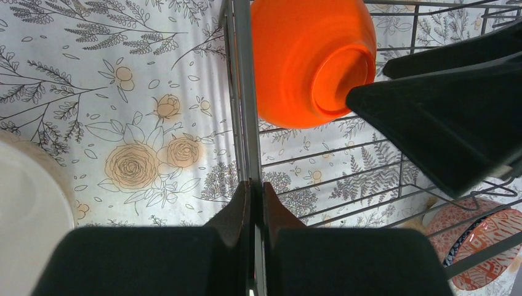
Keeping the gripper fixed, which way in the image must the pink patterned bowl at [501, 225] be moved to line up with it: left or right? Left
Is the tool center point of the end effector to the left of the rack at [499, 15]? (Y/N) Y
To reach the pink patterned bowl at [501, 225], which vertical direction in the picture must the rack at [499, 15] travel? Down
Would the gripper fingertips overshoot the pink patterned bowl at [501, 225] given a forward move of 0.9 inches? (Y/N) N
